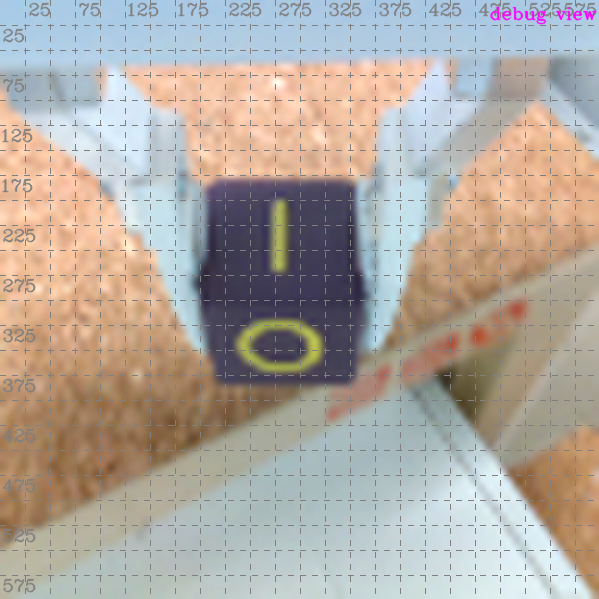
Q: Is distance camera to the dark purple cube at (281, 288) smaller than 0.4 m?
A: Yep
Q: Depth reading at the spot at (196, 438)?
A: 0.214 m
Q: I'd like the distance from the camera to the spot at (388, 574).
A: 0.299 m
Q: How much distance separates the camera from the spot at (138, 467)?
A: 0.210 m
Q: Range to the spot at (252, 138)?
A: 0.257 m
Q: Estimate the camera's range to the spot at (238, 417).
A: 0.217 m
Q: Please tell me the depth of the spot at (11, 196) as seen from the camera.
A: 0.249 m
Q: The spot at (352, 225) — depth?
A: 0.176 m
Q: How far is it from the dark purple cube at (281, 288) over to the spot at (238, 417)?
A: 0.063 m
